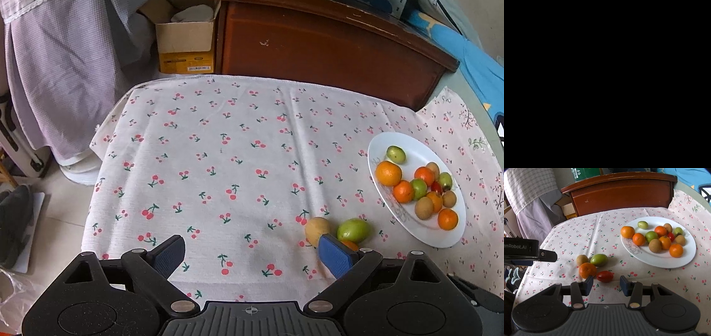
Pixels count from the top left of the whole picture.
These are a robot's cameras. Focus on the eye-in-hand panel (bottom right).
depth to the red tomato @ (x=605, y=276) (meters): 0.164
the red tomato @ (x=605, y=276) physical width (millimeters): 22
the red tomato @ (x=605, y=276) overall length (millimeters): 31
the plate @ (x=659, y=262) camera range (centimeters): 16.3
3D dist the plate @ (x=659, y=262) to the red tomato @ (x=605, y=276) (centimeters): 10.6
